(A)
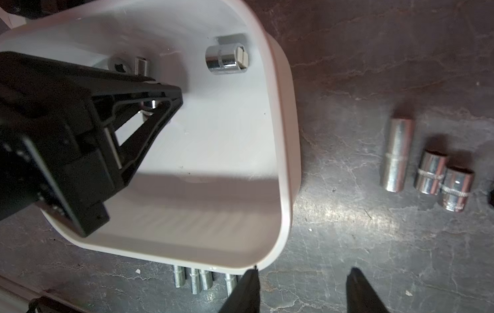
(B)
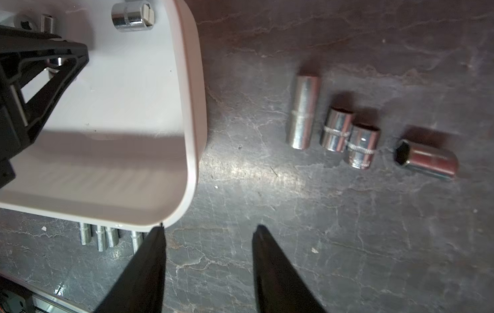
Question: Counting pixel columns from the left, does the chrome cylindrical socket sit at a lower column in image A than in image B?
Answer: no

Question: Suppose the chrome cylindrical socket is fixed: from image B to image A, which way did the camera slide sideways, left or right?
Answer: left

